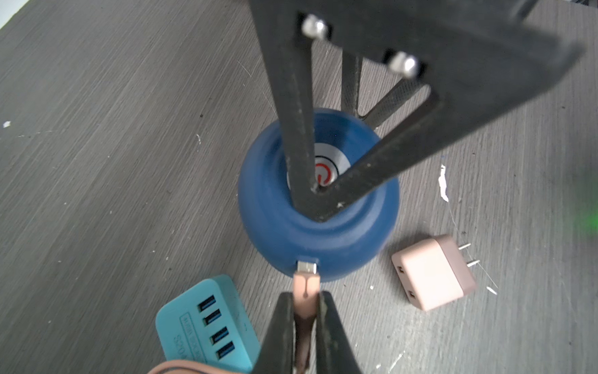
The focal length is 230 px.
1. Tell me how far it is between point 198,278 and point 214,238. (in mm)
approx. 33mm
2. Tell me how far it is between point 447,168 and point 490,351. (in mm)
approx. 144mm
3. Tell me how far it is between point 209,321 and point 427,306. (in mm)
approx. 156mm
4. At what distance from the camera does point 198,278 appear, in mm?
approx. 198mm
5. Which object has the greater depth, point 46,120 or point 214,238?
point 46,120
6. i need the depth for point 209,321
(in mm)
approx. 162mm
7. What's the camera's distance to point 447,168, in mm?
approx. 222mm
